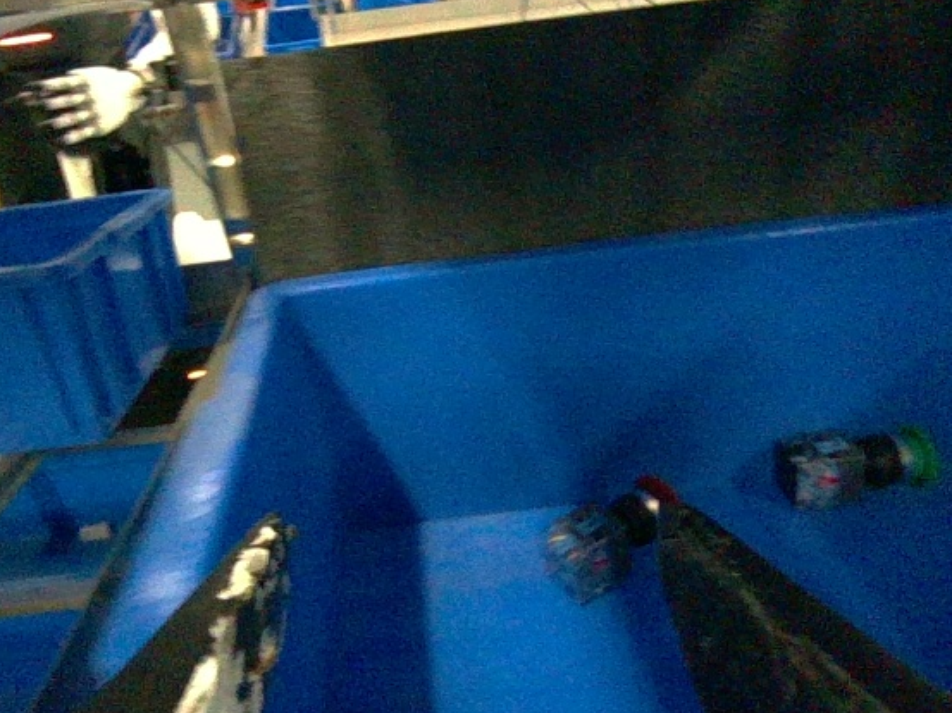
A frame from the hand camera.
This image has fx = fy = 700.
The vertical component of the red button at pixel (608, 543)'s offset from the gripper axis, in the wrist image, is 19.0cm down.
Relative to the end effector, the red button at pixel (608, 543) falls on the right.
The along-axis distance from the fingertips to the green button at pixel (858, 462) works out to 23.8cm.
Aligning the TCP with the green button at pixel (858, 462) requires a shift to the right.
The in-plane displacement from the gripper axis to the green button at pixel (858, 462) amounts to 24.5cm right and 17.4cm down.
